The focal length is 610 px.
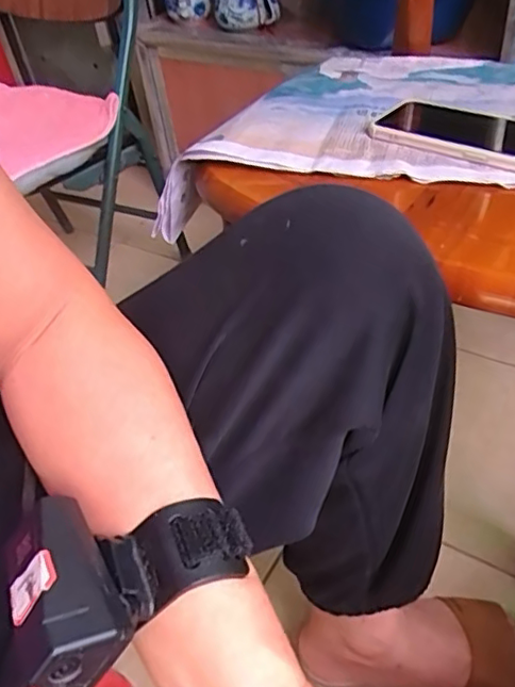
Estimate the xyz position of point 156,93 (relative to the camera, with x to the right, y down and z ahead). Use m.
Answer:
(-0.192, -0.477, 1.151)

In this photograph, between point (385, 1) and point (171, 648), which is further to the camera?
point (385, 1)

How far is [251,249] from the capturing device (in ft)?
0.982

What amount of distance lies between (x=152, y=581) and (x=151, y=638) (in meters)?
0.023

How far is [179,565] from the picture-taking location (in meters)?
0.236

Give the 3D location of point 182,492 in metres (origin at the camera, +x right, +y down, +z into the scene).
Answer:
(-0.032, 0.063, 0.259)

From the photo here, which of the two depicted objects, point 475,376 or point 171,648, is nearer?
point 171,648

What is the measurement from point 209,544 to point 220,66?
3.226 feet

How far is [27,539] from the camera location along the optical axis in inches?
9.56

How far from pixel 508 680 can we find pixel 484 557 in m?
0.135

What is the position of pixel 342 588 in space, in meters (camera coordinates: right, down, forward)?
(0.059, 0.169, 0.422)

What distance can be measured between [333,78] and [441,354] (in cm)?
41.7

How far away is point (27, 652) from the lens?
0.208 metres

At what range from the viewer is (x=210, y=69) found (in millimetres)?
1088

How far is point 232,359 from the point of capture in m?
0.294

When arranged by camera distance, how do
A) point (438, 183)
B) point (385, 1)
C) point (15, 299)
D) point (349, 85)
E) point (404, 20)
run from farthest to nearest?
point (385, 1)
point (404, 20)
point (349, 85)
point (438, 183)
point (15, 299)

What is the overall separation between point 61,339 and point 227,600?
0.137 metres

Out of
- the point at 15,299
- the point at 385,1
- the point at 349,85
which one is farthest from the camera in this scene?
the point at 385,1

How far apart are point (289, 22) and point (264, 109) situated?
52.6 centimetres

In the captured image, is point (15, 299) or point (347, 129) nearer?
point (15, 299)

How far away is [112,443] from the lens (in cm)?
26.6

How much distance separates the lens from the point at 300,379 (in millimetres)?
285

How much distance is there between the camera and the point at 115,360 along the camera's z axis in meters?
0.283
